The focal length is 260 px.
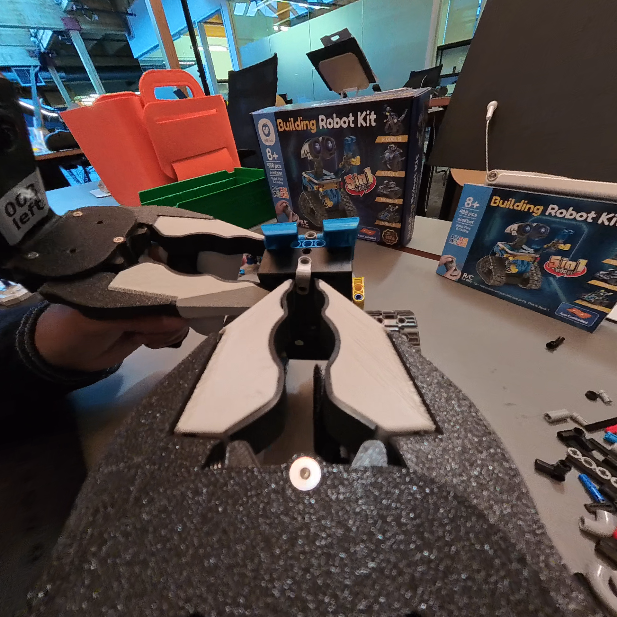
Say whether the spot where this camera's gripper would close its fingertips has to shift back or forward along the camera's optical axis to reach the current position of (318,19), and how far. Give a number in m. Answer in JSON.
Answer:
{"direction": "forward", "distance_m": 3.541}

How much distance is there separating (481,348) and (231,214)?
538 millimetres

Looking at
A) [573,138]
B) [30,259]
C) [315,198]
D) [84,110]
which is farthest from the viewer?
[84,110]

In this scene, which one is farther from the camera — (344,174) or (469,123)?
(344,174)

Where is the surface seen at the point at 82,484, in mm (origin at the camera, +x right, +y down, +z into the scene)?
(-174, 135, 199)

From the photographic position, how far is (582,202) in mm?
257

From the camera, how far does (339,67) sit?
1.671 m

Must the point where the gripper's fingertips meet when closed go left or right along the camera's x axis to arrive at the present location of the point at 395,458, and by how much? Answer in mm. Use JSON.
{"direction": "right", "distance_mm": 21}

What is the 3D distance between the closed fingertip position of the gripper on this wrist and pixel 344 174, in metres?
0.382

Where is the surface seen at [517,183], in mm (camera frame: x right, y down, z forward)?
(233, -140, 289)

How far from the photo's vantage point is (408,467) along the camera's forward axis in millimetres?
56

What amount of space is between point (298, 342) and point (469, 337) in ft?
0.738

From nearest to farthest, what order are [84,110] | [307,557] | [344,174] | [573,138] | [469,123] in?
[307,557], [573,138], [469,123], [344,174], [84,110]

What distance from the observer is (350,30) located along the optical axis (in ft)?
11.447

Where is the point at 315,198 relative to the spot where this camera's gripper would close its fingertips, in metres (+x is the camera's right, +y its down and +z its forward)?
(0.016, -0.210, 0.378)

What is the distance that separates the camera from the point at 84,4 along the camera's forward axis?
15.135ft

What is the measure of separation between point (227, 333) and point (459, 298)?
0.348 metres

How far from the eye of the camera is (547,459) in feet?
0.630

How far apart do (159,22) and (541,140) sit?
589.7 centimetres

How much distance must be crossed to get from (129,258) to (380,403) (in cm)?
18.5

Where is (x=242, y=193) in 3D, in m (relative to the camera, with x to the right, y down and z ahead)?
(-0.148, -0.258, 0.579)

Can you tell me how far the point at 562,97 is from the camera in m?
0.269

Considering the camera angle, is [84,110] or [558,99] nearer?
[558,99]

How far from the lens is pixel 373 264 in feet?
1.455

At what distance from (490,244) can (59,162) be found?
10.427 feet

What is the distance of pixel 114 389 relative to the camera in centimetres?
28.5

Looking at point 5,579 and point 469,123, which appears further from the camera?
point 469,123
